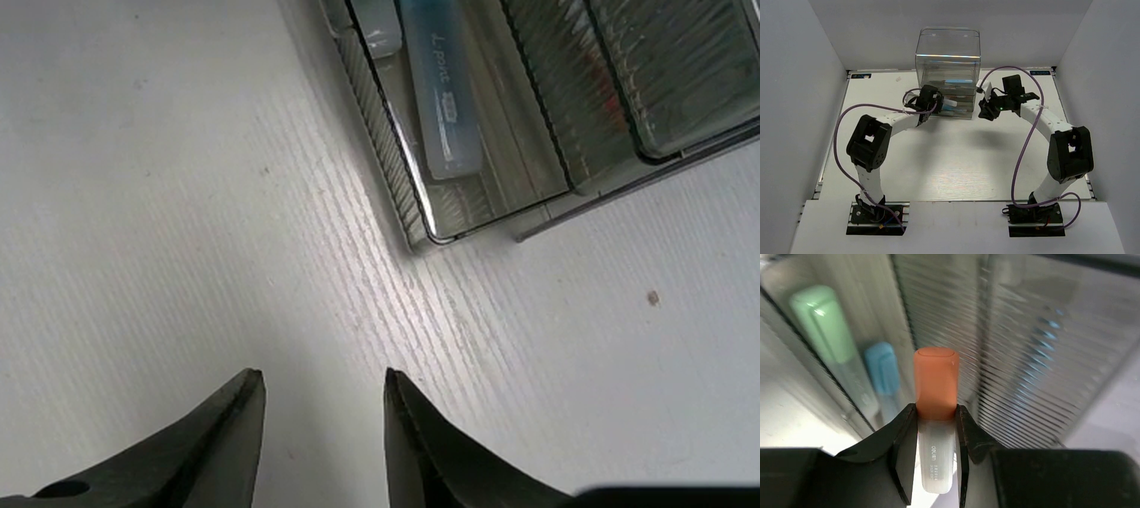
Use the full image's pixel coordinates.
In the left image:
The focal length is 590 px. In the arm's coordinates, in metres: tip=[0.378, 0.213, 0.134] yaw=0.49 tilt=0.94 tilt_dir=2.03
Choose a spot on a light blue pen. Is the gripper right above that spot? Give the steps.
Light blue pen: at (443, 86)
Where the gripper would land: (324, 369)
Error right in the image ≈ 0.048 m
Error up in the image ≈ 0.120 m
Image right, in the arm's axes = (cos(yaw), sin(yaw)) = (cos(0.49), sin(0.49)) = (0.882, 0.471)
Image up, in the arm's axes = (-sin(yaw), cos(yaw)) = (-0.471, 0.882)
Move = error right × image right + error up × image up = 0.048 × (0.882, 0.471) + 0.120 × (-0.471, 0.882) = (-0.014, 0.128) m
Goal = tip + move = (0.378, 0.213) + (-0.014, 0.128) = (0.364, 0.341) m
Length of the move = √((-0.014)² + 0.128²) = 0.129 m
Lined up (within 0.02 m)? 0.129 ≥ 0.02, so no
